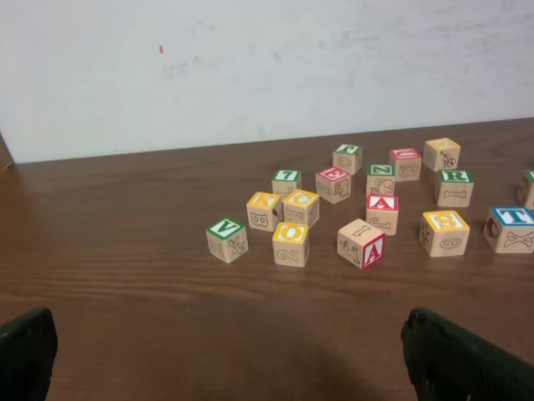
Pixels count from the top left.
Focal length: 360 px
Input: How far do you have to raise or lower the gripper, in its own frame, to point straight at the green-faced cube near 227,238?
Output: 4.6 in down
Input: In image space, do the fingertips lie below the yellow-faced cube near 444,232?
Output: yes
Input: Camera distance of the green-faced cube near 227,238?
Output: approximately 13.8 in
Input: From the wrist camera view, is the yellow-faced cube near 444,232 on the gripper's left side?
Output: no
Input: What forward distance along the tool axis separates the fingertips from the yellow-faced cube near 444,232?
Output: approximately 7.9 in
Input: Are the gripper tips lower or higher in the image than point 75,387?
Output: higher
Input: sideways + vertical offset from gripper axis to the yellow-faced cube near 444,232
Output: 7.5 in to the right; 3.6 in down
